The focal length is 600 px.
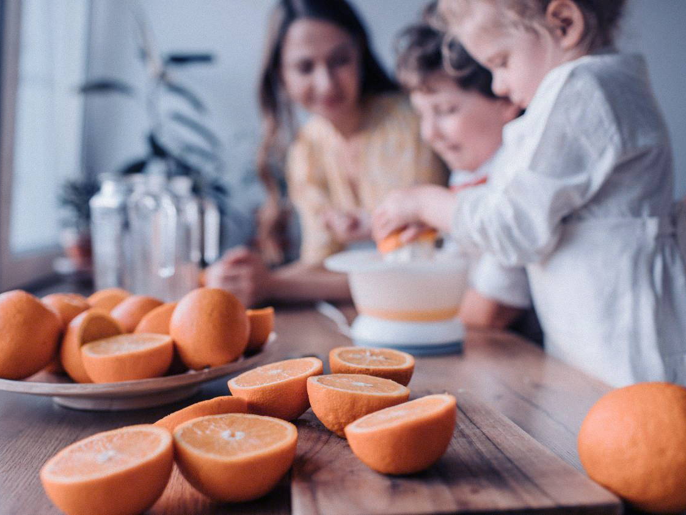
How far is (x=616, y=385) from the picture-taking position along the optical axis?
0.92 meters

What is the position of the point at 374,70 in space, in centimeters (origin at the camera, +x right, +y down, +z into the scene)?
(11, -65, 208)

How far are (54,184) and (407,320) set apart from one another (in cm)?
218

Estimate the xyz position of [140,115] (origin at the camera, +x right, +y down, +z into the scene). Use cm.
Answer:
(-116, -81, 340)

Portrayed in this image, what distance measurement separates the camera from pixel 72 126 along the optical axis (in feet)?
9.92

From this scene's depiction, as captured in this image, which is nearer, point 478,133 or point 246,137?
point 478,133

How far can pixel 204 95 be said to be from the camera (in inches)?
137

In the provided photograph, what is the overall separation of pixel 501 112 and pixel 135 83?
2.53m

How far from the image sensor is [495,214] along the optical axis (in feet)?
2.88

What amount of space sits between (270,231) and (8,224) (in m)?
1.40

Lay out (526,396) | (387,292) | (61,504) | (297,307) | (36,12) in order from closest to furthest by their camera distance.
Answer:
(61,504) < (526,396) < (387,292) < (297,307) < (36,12)

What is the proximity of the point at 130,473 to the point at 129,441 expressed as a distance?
43 mm

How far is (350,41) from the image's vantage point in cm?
193

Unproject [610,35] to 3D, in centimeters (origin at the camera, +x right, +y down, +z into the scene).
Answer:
(46, -38, 103)

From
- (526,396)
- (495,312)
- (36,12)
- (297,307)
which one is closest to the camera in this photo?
(526,396)

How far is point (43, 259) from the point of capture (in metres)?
2.05

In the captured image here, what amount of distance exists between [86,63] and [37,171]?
1011 millimetres

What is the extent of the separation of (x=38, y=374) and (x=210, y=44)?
307cm

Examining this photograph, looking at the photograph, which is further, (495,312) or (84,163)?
(84,163)

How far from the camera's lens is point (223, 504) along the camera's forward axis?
0.44 m

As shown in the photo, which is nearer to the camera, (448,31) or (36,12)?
(448,31)

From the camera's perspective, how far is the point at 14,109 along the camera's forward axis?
1683 mm

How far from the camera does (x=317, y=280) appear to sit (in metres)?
1.59
